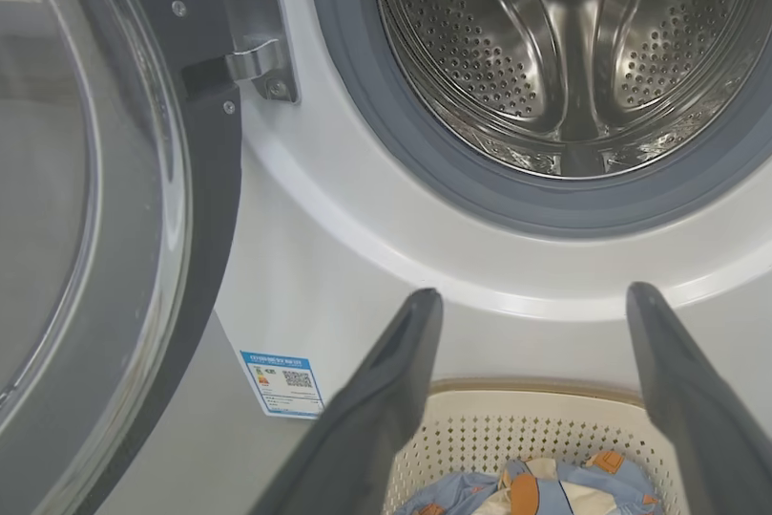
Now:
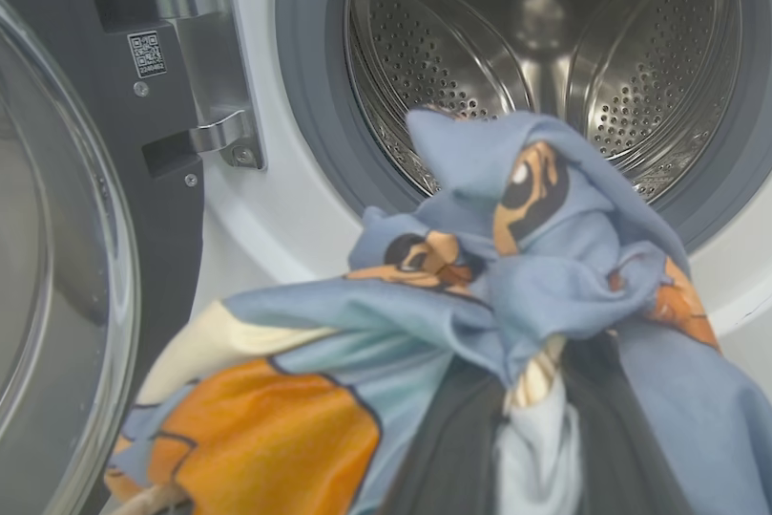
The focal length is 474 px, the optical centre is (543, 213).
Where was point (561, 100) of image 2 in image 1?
[588, 47]
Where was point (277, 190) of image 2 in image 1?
[311, 127]
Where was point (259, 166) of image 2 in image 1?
[293, 100]
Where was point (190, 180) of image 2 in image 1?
[228, 107]
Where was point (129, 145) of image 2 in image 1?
[169, 65]
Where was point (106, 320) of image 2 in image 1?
[158, 245]
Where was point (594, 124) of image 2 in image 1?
[622, 72]
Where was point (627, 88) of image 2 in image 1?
[657, 33]
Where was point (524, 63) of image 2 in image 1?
[551, 7]
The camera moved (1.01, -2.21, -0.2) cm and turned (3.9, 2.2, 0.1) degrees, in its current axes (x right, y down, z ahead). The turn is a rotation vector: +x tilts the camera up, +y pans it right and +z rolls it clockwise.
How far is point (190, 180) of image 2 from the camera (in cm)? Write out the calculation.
Same point in image 1: (228, 107)
Lens distortion: small
Corrected for the turn = (228, 107) rotated by (-3.9, -2.2, -0.1) degrees = (205, 139)
Shift in y = 139 − 180 = -41 px
Pixels from centre = 139 − 213 = -74 px
Depth = (focal length × move down − pixels from centre × move ahead) / shift = (474 × (-2.21) − (-74) × (-0.2)) / (-41) = (-1047.54 − 14.8) / (-41) = -1062.34 / (-41) = 25.9 cm
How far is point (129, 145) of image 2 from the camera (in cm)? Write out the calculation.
Same point in image 1: (169, 65)
Lens distortion: too large to triangulate
Estimated depth ≈ 21.5 cm
